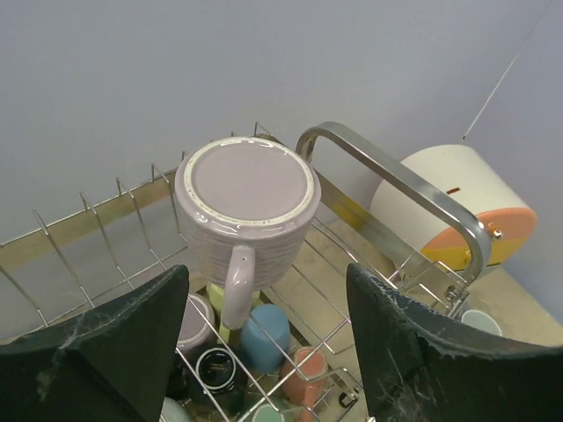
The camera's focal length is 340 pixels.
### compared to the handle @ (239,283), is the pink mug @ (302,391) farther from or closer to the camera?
farther

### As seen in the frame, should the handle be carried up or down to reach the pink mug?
down

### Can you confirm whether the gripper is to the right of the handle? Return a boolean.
True

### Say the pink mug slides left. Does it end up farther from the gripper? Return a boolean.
False

